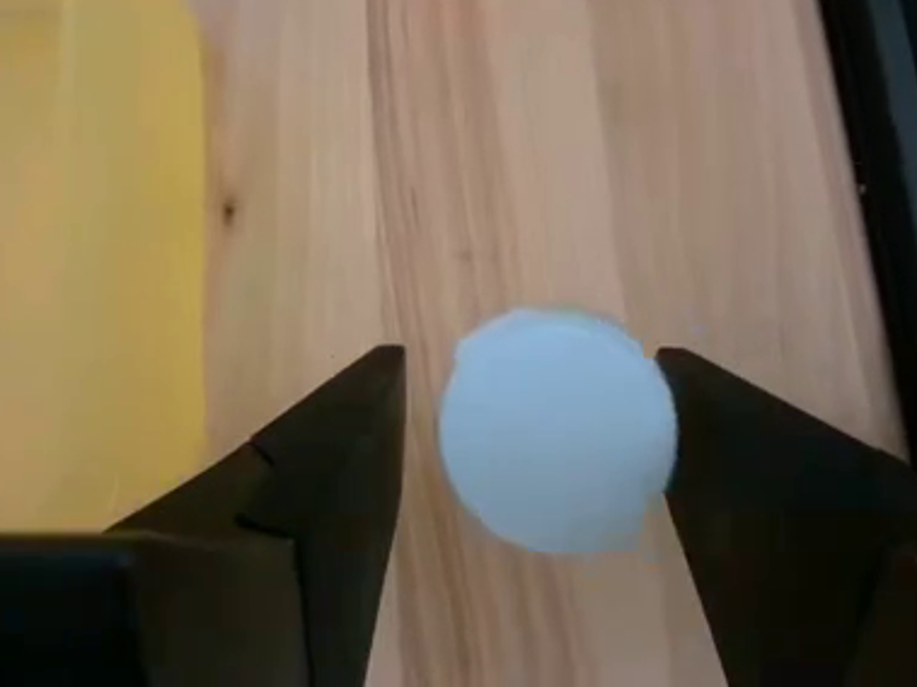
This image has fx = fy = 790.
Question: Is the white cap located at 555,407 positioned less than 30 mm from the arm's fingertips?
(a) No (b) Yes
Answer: b

